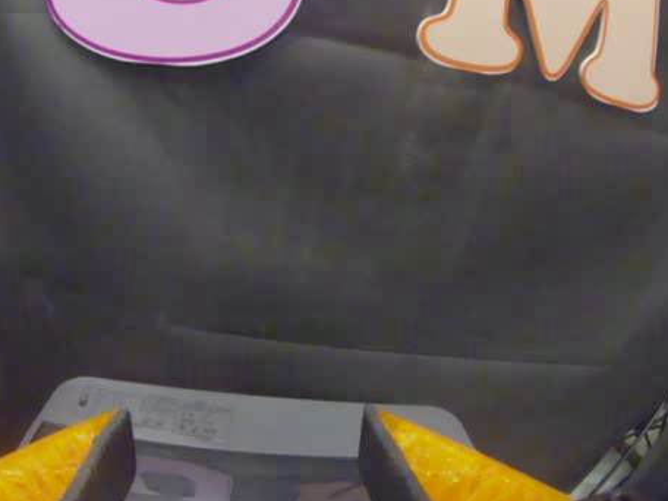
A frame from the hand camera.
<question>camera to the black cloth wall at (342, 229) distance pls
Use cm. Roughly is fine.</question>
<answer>About 45 cm.</answer>
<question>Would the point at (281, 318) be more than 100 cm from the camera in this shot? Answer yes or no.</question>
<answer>no</answer>
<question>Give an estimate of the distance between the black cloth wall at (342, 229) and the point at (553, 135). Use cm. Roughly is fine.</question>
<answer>It comes to 24 cm.</answer>
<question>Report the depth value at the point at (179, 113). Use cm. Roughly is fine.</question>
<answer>39 cm.</answer>
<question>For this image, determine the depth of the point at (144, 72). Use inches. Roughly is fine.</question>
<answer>14 in.</answer>
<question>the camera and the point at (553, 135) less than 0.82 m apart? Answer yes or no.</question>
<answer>yes</answer>
